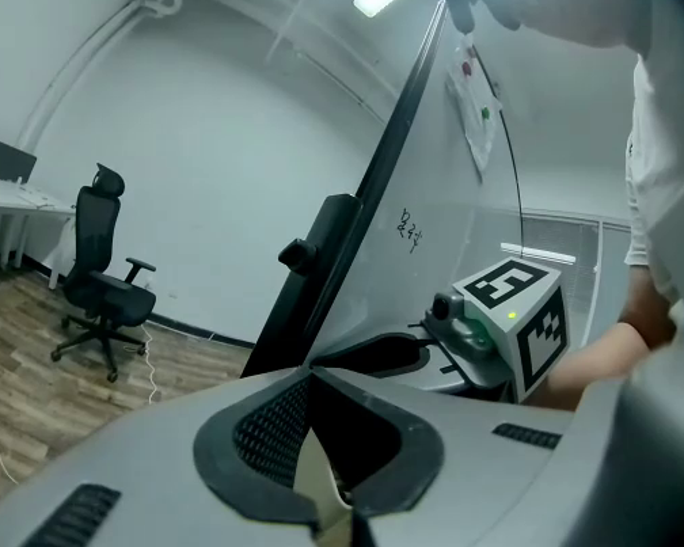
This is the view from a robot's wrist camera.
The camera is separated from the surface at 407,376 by 0.13 m.
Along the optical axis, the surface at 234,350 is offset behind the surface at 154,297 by 0.86 m.
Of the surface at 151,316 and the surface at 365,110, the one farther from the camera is the surface at 365,110.
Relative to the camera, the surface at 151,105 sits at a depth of 1.01 m.
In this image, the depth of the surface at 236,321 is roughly 2.05 m.
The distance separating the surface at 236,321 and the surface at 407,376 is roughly 2.32 m.
